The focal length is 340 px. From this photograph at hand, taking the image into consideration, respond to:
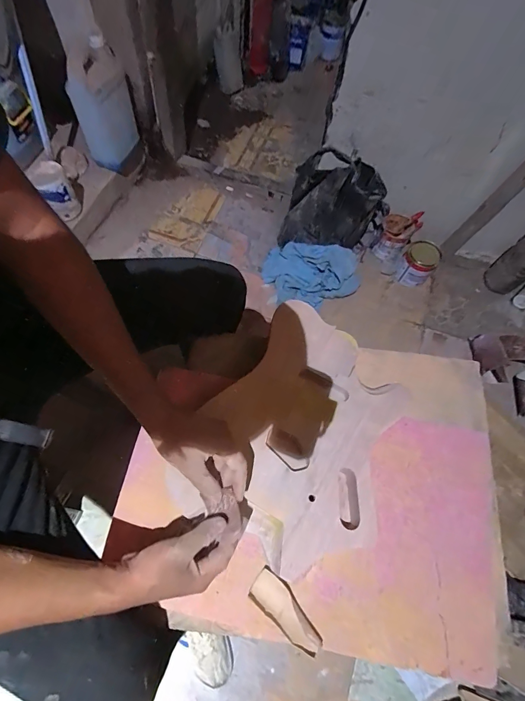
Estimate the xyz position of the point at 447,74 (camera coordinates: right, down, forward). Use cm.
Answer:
(40.8, -61.3, 85.6)

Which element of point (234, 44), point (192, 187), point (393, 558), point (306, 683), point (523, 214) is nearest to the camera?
point (393, 558)

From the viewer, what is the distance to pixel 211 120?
57.50 inches

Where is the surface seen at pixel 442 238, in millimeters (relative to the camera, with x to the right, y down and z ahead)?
(617, -382, 1284)

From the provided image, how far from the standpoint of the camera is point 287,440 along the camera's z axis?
1.667 ft

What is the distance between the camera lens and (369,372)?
625 mm

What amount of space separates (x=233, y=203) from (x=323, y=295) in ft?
1.65

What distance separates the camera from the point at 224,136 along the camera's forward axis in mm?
1463

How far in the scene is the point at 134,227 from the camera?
1221 millimetres

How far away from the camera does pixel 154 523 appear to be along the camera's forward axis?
0.47 m

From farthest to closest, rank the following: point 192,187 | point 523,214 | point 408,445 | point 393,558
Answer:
point 192,187, point 523,214, point 408,445, point 393,558

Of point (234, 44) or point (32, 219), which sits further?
point (234, 44)

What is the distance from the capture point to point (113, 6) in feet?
3.10

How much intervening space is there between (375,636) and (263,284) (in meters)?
0.95

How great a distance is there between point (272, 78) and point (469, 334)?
140.2 centimetres

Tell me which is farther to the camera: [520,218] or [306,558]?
[520,218]

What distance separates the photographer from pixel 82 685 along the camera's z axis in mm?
305

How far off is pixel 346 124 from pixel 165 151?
0.64m

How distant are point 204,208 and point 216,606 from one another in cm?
123.5

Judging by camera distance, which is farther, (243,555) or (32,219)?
(243,555)

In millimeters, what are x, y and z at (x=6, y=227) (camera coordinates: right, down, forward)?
(-224, -106, 290)

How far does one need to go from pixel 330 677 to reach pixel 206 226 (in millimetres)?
1337

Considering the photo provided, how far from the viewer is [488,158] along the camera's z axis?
3.405 feet
